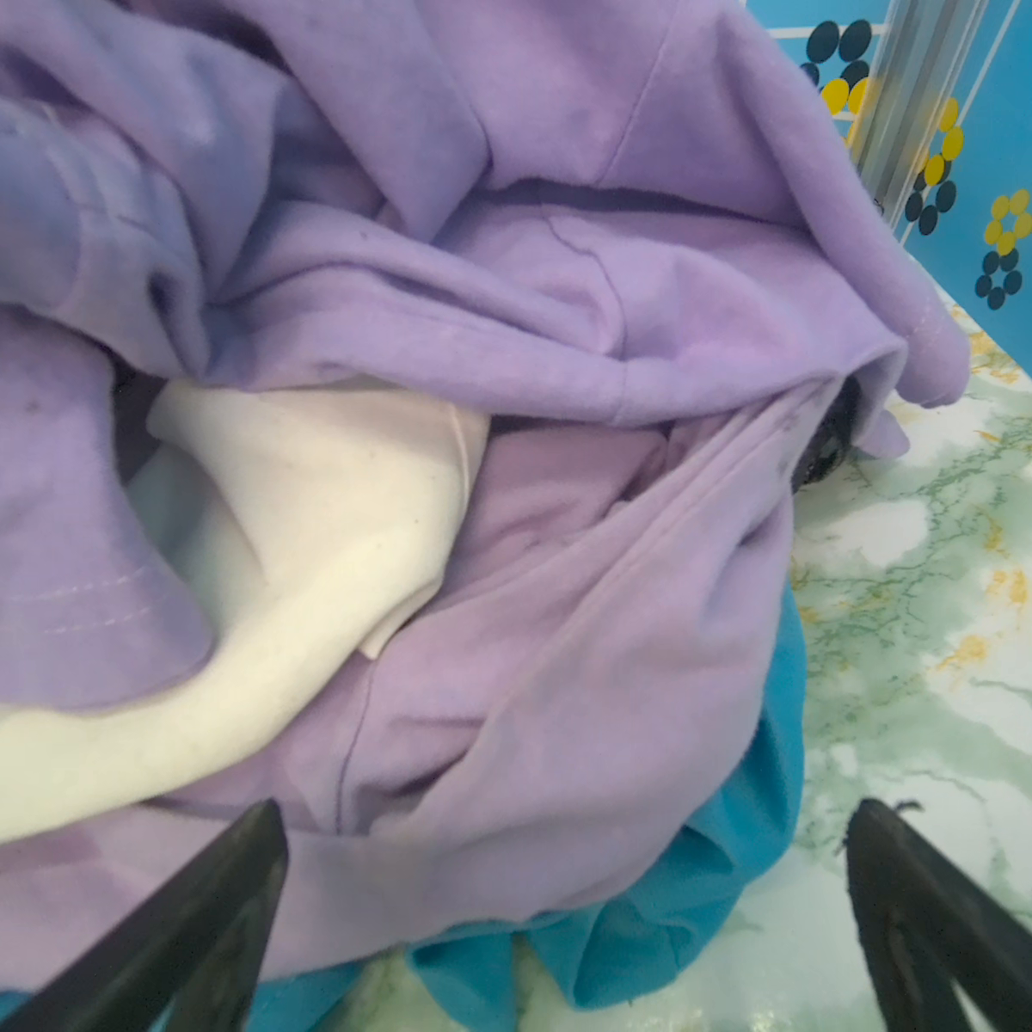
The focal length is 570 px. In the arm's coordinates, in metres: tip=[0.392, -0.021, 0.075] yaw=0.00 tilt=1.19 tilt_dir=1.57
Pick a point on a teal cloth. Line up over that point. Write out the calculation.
Teal cloth: pixel (614, 951)
Spot straight below the gripper: (556, 841)
Offset right in the image ~ 0.013 m
Offset up in the image ~ -0.010 m
Image right, in the arm's axes = (cos(yaw), sin(yaw)) = (cos(0.00), sin(0.00)) = (1.000, 0.000)
Image up, in the arm's axes = (-sin(yaw), cos(yaw)) = (0.000, 1.000)
Move = offset right * image right + offset up * image up = 0.013 * (1.000, 0.000) + (-0.010) * (0.000, 1.000) = (0.013, -0.010) m
Target = tip + move = (0.392, -0.021) + (0.013, -0.010) = (0.405, -0.031) m
Distance to move = sqrt(0.013**2 + (-0.010)**2) = 0.016 m
Lined up before moving (within 0.02 m)? 0.016 < 0.02, so yes
